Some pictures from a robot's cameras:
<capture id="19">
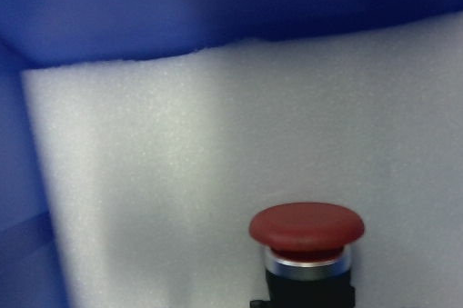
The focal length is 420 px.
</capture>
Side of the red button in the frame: right.
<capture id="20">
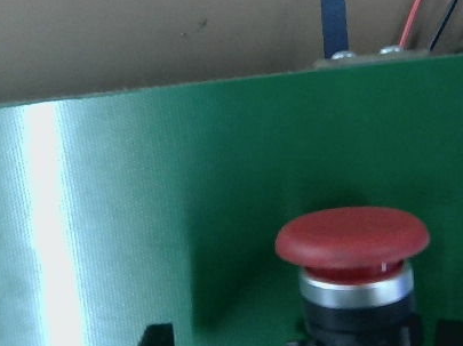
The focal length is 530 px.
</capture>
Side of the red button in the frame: right.
